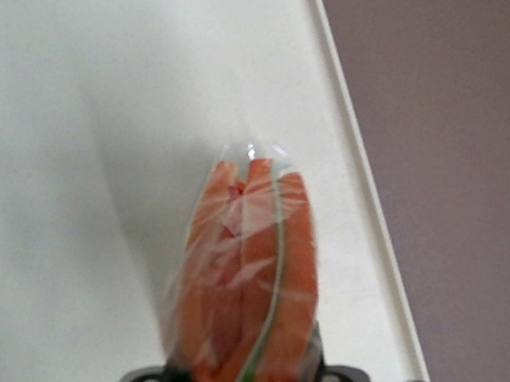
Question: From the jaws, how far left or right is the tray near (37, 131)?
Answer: Left 4.7 in.

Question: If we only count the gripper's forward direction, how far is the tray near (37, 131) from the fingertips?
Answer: 3.8 in.

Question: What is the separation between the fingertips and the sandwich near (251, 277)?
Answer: 1.2 in.

